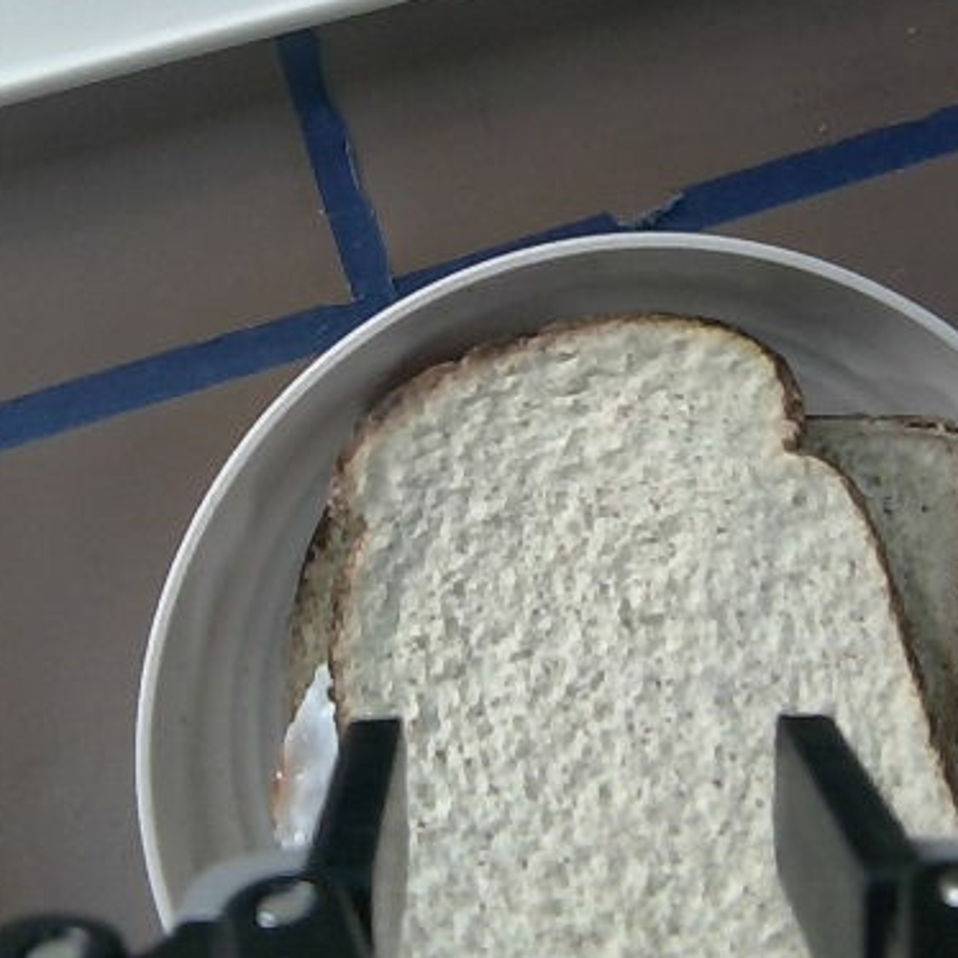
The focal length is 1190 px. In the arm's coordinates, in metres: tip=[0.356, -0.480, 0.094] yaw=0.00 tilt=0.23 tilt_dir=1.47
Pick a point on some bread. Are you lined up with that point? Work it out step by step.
Bread: at (623, 608)
Going straight down, the gripper lands at: (563, 717)
Error right in the image ≈ 0.011 m
Error up in the image ≈ 0.017 m
Image right, in the arm's axes = (cos(yaw), sin(yaw)) = (cos(0.00), sin(0.00)) = (1.000, 0.000)
Image up, in the arm's axes = (-sin(yaw), cos(yaw)) = (0.000, 1.000)
Move = error right × image right + error up × image up = 0.011 × (1.000, 0.000) + 0.017 × (0.000, 1.000) = (0.011, 0.017) m
Goal = tip + move = (0.356, -0.480) + (0.011, 0.017) = (0.367, -0.463) m
Length of the move = √(0.011² + 0.017²) = 0.02025 m
Lined up (within 0.02 m)? 0.02025 ≥ 0.02, so no
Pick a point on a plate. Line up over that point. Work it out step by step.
Plate: at (229, 639)
Going straight down, the gripper lands at: (563, 717)
Error right in the image ≈ -0.064 m
Error up in the image ≈ 0.010 m
Image right, in the arm's axes = (cos(yaw), sin(yaw)) = (cos(0.00), sin(0.00)) = (1.000, 0.000)
Image up, in the arm's axes = (-sin(yaw), cos(yaw)) = (0.000, 1.000)
Move = error right × image right + error up × image up = -0.064 × (1.000, 0.000) + 0.010 × (0.000, 1.000) = (-0.064, 0.010) m
Goal = tip + move = (0.356, -0.480) + (-0.064, 0.010) = (0.292, -0.470) m
Length of the move = √((-0.064)² + 0.010²) = 0.065 m
Lined up to begin with (within 0.02 m)? 0.065 ≥ 0.02, so no
